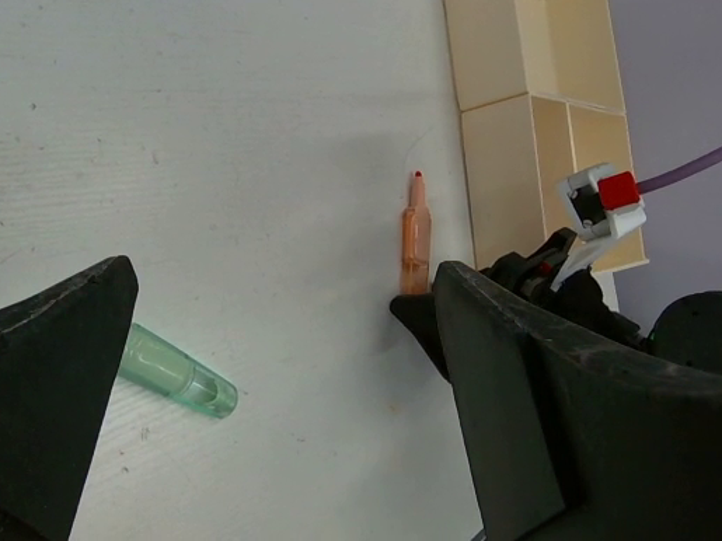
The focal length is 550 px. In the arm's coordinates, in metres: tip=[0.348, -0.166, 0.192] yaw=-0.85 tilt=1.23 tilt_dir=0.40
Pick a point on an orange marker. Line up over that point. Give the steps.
Orange marker: pixel (417, 215)
Spot straight below the gripper: (67, 298)
Gap right in the picture ≈ 0.264 m
Gap up in the picture ≈ 0.077 m
Picture right, in the arm's axes = (cos(yaw), sin(yaw)) = (cos(-0.85), sin(-0.85)) = (0.660, -0.751)
Picture up, in the arm's axes = (-sin(yaw), cos(yaw)) = (0.751, 0.660)
Move = gap right × picture right + gap up × picture up = 0.264 × (0.660, -0.751) + 0.077 × (0.751, 0.660) = (0.232, -0.147) m
Goal = tip + move = (0.348, -0.166) + (0.232, -0.147) = (0.580, -0.313) m
Distance to move = √(0.232² + (-0.147)²) = 0.275 m
Already lined up (within 0.02 m)? 0.275 ≥ 0.02, so no
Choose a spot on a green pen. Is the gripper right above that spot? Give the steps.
Green pen: pixel (154, 365)
Spot straight below the gripper: (67, 298)
Gap right in the picture ≈ 0.044 m
Gap up in the picture ≈ -0.033 m
Picture right, in the arm's axes = (cos(yaw), sin(yaw)) = (cos(-0.85), sin(-0.85)) = (0.660, -0.751)
Picture up, in the arm's axes = (-sin(yaw), cos(yaw)) = (0.751, 0.660)
Move = gap right × picture right + gap up × picture up = 0.044 × (0.660, -0.751) + (-0.033) × (0.751, 0.660) = (0.004, -0.055) m
Goal = tip + move = (0.348, -0.166) + (0.004, -0.055) = (0.352, -0.221) m
Distance to move = √(0.004² + (-0.055)²) = 0.055 m
Lined up (within 0.02 m)? 0.055 ≥ 0.02, so no
